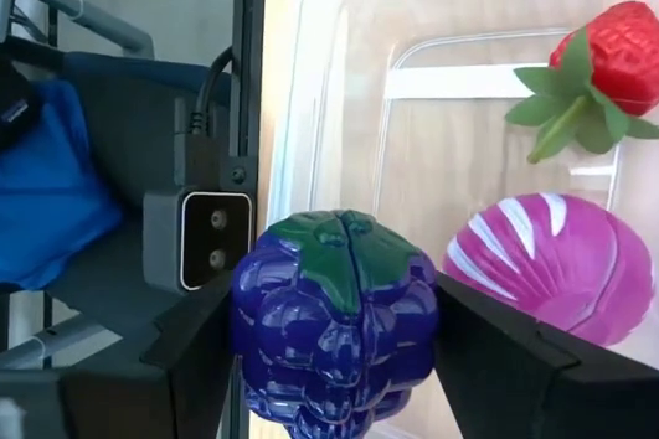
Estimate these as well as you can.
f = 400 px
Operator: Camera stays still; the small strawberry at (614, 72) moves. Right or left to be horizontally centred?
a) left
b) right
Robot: a
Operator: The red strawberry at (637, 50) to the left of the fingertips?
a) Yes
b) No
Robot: b
